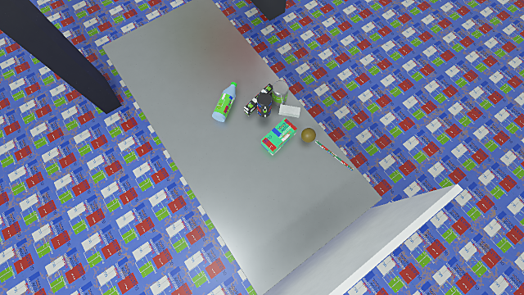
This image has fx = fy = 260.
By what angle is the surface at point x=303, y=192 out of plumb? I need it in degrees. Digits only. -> 90
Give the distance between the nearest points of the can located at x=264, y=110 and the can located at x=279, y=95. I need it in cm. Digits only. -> 2.9
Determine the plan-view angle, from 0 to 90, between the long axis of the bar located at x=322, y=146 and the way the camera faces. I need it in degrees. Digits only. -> 48
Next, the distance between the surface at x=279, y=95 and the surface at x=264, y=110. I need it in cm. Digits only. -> 9.4
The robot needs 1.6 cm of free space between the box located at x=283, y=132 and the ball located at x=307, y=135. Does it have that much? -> Yes
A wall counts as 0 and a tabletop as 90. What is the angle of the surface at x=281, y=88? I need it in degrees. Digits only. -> 88
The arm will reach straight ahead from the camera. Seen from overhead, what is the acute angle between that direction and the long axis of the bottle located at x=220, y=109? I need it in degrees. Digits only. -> 20
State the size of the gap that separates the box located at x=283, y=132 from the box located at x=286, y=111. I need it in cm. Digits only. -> 4.2
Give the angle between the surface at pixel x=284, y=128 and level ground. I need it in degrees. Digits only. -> 0
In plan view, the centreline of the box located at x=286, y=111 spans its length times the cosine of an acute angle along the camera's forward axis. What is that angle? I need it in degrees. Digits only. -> 79
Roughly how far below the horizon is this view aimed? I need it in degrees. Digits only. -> 71
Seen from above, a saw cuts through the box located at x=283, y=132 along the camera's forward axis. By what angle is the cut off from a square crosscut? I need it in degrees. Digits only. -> 45
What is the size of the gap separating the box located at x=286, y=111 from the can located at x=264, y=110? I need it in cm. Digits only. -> 3.9
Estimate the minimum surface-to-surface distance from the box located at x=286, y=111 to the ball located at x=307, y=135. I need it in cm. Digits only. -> 7.6
